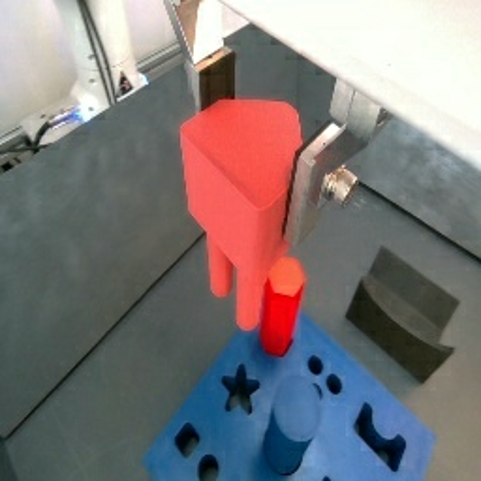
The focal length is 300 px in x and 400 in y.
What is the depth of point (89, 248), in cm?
41.7
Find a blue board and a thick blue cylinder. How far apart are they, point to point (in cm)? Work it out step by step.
Blue board: at (365, 431), depth ≈ 35.1 cm
Thick blue cylinder: at (295, 406), depth ≈ 24.1 cm
Difference in the image plane ≈ 12.7 cm
Depth difference = 35.1 − 24.1 = 11.0 cm
Straight-line distance = √(difference in the image plane² + depth difference²) = √(12.7² + 11.0²) = 16.8 cm
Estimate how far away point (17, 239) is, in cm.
36.2
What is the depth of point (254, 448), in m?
0.32
